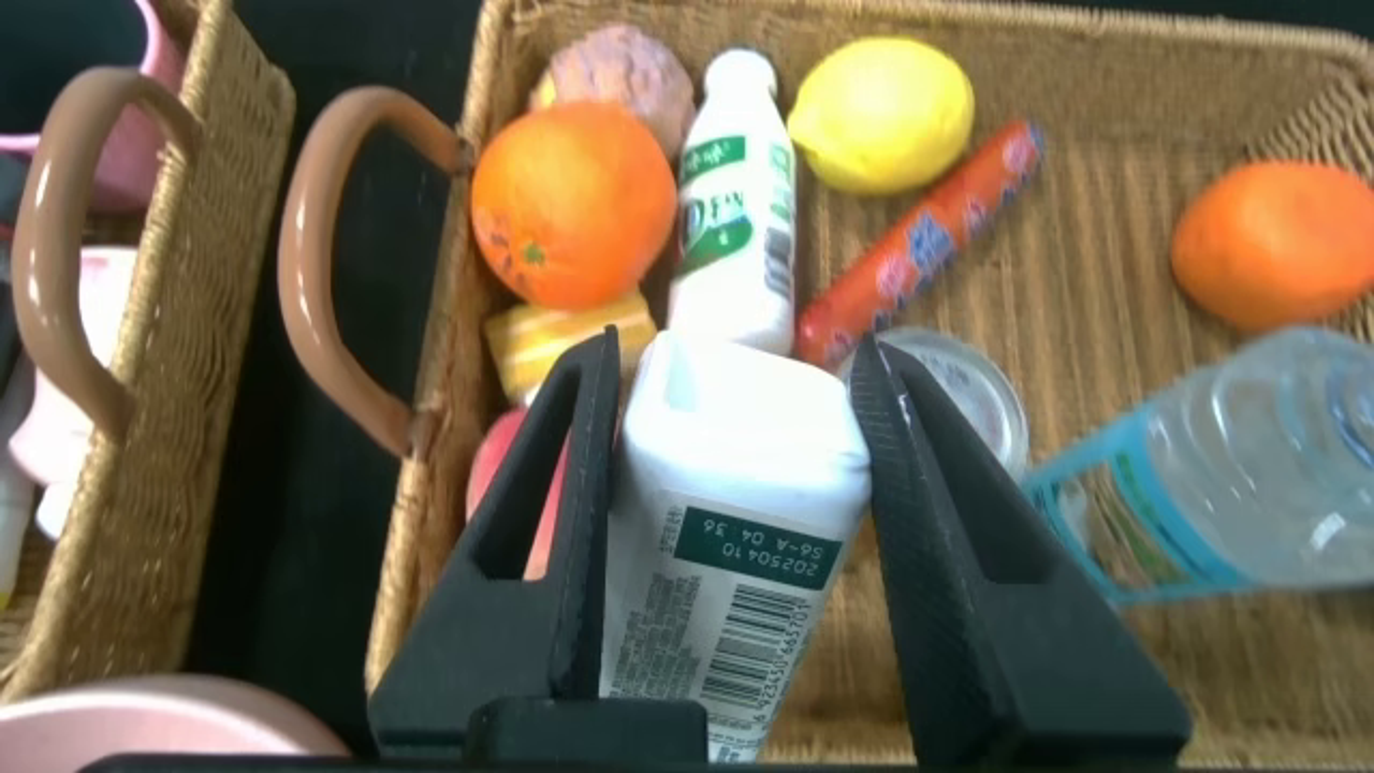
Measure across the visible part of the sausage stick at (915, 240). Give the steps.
True size ≈ 2.8 cm
Endpoints: (899, 222), (943, 270)
Size in the image = √((943 − 899)² + (270 − 222)²) = 65 px
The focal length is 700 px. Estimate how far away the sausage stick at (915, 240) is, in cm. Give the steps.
Distance = focal length × true size ÷ size in the image = 700 × 2.8 ÷ 65 = 30.2 cm
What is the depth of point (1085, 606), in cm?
7.8
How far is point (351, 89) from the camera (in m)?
0.344
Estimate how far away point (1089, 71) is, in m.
0.319
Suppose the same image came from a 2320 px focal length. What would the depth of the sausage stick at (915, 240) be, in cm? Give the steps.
Distance = focal length × true size ÷ size in the image = 2320 × 2.8 ÷ 65 = 99.9 cm
